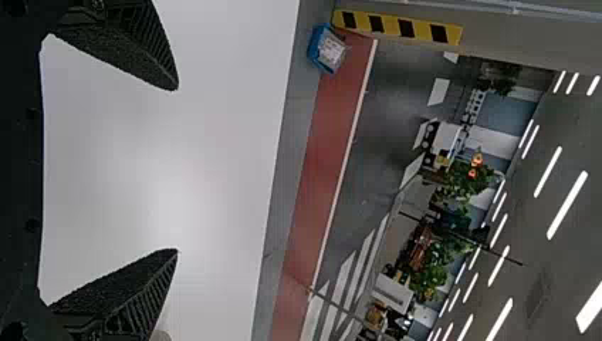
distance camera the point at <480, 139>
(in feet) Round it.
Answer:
About 36 ft
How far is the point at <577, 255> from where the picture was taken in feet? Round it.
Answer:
About 13 ft
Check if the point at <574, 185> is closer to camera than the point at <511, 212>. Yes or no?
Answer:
Yes
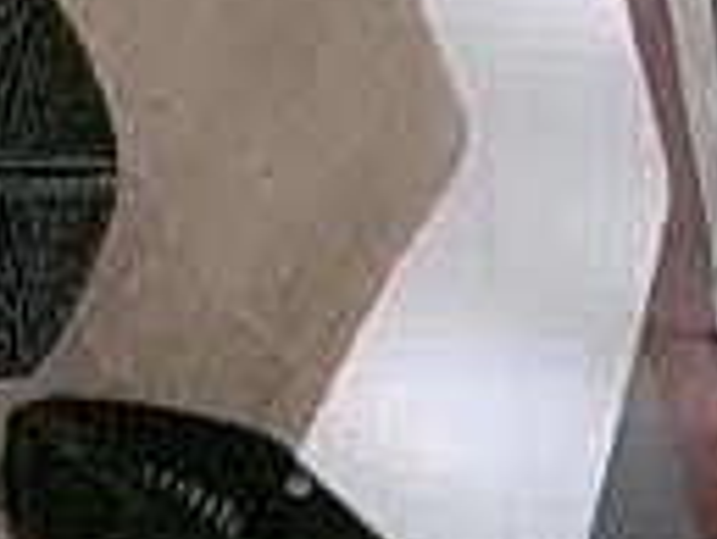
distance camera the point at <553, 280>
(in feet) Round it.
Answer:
About 2 ft
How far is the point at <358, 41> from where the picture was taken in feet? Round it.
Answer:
About 1 ft
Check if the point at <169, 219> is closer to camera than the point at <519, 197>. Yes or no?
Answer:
Yes
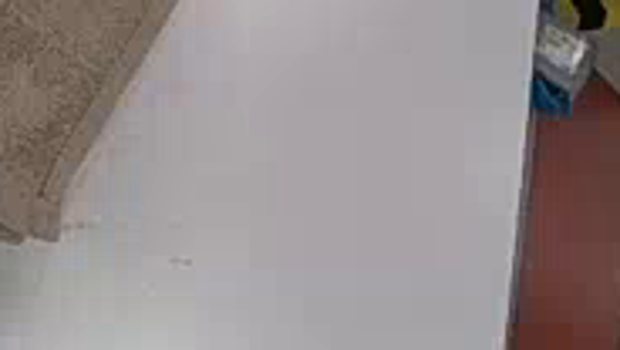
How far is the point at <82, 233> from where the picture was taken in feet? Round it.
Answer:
About 1 ft
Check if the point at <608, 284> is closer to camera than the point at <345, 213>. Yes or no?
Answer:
No
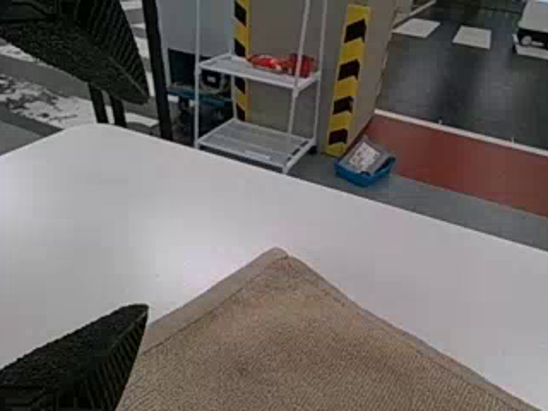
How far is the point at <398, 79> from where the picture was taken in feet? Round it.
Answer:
About 12 ft
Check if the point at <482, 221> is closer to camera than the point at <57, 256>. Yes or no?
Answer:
No
